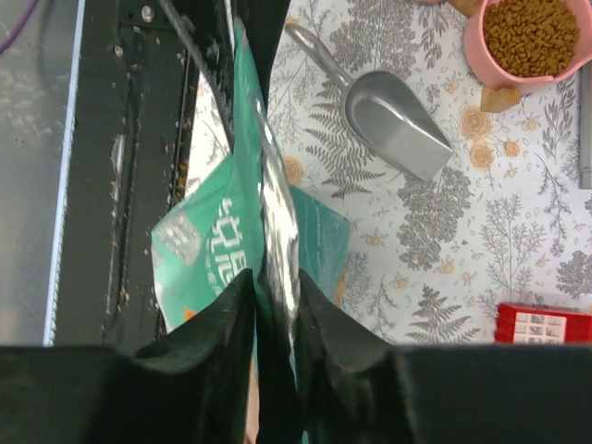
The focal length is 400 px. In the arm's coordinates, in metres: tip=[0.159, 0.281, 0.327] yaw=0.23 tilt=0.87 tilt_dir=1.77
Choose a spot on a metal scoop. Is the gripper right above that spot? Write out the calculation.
Metal scoop: at (392, 124)
Going straight down, the gripper lands at: (272, 275)
Gap right in the picture ≈ 0.147 m
Gap up in the picture ≈ 0.133 m
Picture right, in the arm's axes = (cos(yaw), sin(yaw)) = (cos(0.23), sin(0.23)) = (0.974, 0.228)
Picture up, in the arm's axes = (-sin(yaw), cos(yaw)) = (-0.228, 0.974)
Move = gap right × picture right + gap up × picture up = 0.147 × (0.974, 0.228) + 0.133 × (-0.228, 0.974) = (0.113, 0.163) m
Target = tip + move = (0.159, 0.281) + (0.113, 0.163) = (0.272, 0.444) m
Length of the move = √(0.113² + 0.163²) = 0.198 m
Lined up (within 0.02 m)? 0.198 ≥ 0.02, so no
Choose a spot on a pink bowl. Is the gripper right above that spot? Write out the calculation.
Pink bowl: at (495, 78)
Going straight down, the gripper lands at: (272, 275)
Gap right in the picture ≈ 0.255 m
Gap up in the picture ≈ 0.178 m
Picture right, in the arm's axes = (cos(yaw), sin(yaw)) = (cos(0.23), sin(0.23)) = (0.974, 0.228)
Picture up, in the arm's axes = (-sin(yaw), cos(yaw)) = (-0.228, 0.974)
Move = gap right × picture right + gap up × picture up = 0.255 × (0.974, 0.228) + 0.178 × (-0.228, 0.974) = (0.208, 0.232) m
Target = tip + move = (0.159, 0.281) + (0.208, 0.232) = (0.367, 0.513) m
Length of the move = √(0.208² + 0.232²) = 0.312 m
Lined up (within 0.02 m)? 0.312 ≥ 0.02, so no
